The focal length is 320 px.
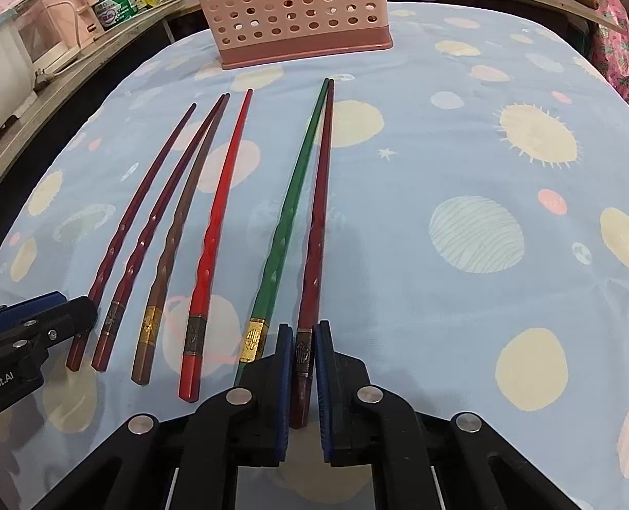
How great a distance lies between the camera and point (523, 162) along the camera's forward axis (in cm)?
15.7

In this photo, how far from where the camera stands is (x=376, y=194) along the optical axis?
0.162 meters

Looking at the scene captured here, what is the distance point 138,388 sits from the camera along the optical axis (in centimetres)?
12.7

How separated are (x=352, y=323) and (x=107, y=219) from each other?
0.619 feet

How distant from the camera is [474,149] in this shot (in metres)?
0.168

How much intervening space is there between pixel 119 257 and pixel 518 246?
22.5 centimetres

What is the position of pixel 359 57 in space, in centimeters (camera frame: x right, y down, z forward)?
(4.3, -18.3, 25.4)

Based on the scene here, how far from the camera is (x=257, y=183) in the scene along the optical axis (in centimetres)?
18.3

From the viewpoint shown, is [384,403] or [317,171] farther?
[317,171]

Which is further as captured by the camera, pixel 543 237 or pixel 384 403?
pixel 543 237

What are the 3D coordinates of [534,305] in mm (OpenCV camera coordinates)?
(97, 22, 115)

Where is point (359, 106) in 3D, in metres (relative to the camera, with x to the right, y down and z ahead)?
(0.033, -0.106, 0.208)

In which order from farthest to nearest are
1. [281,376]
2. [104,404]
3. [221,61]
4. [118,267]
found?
[221,61] → [118,267] → [104,404] → [281,376]

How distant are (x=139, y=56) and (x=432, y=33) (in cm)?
56.1

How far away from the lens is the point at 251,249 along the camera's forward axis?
158mm

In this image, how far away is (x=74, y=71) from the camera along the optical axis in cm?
33.0

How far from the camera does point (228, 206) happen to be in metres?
0.177

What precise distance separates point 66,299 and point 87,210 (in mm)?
84

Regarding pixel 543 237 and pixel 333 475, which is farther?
pixel 543 237

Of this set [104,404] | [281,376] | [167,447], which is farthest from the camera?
[104,404]

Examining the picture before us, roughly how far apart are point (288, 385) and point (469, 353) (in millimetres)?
75

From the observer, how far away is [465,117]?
185 mm

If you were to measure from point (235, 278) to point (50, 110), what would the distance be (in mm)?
400
